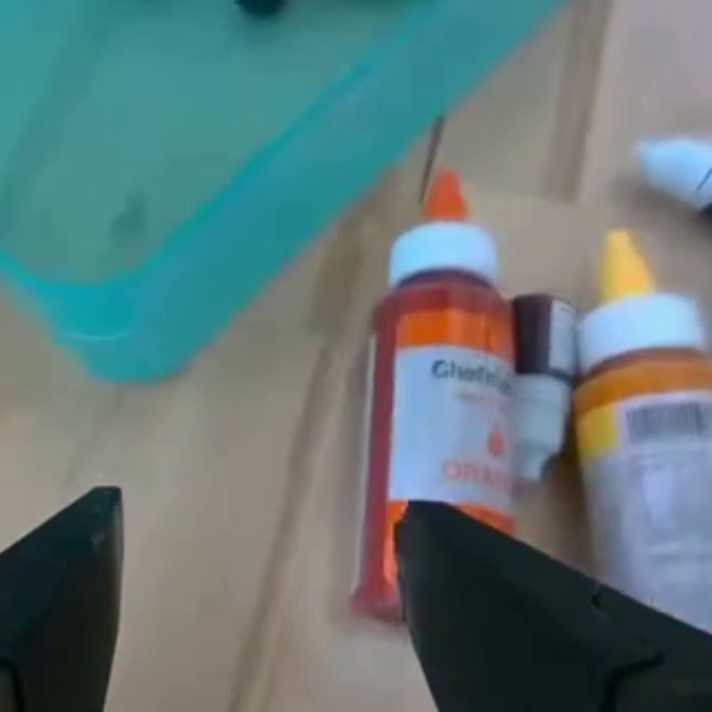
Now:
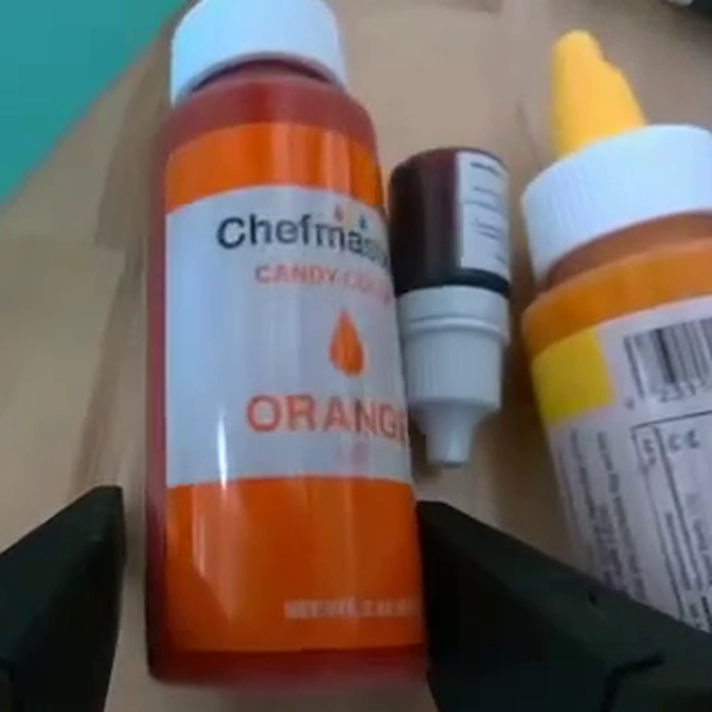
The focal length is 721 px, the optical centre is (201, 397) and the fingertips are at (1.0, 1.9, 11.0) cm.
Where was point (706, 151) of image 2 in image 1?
[686, 312]
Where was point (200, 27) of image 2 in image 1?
[411, 245]
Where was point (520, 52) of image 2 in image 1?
[589, 228]
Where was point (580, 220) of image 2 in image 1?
[609, 344]
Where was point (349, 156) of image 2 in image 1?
[492, 330]
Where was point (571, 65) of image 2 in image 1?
[613, 252]
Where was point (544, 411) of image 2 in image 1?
[580, 449]
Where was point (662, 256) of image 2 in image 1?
[653, 368]
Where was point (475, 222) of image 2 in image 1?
[555, 341]
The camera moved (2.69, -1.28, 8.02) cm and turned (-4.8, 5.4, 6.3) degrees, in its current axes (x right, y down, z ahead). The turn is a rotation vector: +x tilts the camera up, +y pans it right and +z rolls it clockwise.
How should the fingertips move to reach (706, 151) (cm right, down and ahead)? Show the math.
Same point in image 1: (686, 312)
Lens distortion: small
With the camera's turn undone = (686, 312) rotated by (4.8, -5.4, -6.3) degrees = (585, 209)
Parallax in x = 585 - 706 = -121 px
Pixels from centre = 585 - 201 = 384 px
Depth = (focal length * move right - pixels from centre * move ahead) / parallax = (721 * 2.69 - 384 * 8.02) / (-121) = (1939.49 - 3079.68) / (-121) = -1140.19 / (-121) = 9.4 cm
Right of the camera = (x - centre x) * depth / focal length = (706 - 201) * 9.4 / 721 = 6.6 cm
Down from the camera = (y - centre y) * depth / focal length = (151 - 397) * 9.4 / 721 = -3.2 cm
Offset = (right, down, depth) - fingertips = (6.6, -3.2, 9.4) - (1.0, 1.9, 11.0) = (5.6, -5.1, -1.6) cm
Between the fingers? no
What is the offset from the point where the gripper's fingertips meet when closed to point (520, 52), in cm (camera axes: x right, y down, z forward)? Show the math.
Same point in image 1: (589, 228)
Lens distortion: small
With the camera's turn undone = (589, 228) rotated by (4.8, -5.4, -6.3) degrees = (491, 134)
Parallax in y = 134 - 52 = 82 px
Pixels from centre = 134 - 397 = -263 px
Depth = (focal length * move down - pixels from centre * move ahead) / parallax = (721 * (-1.28) - (-263) * 8.02) / 82 = (-922.88 - (-2109.26)) / 82 = 1186.38 / 82 = 14.5 cm
Right of the camera = (x - centre x) * depth / focal length = (520 - 201) * 14.5 / 721 = 6.4 cm
Down from the camera = (y - centre y) * depth / focal length = (52 - 397) * 14.5 / 721 = -6.9 cm
Offset = (right, down, depth) - fingertips = (6.4, -6.9, 14.5) - (1.0, 1.9, 11.0) = (5.4, -8.8, 3.5) cm
Between the fingers? no
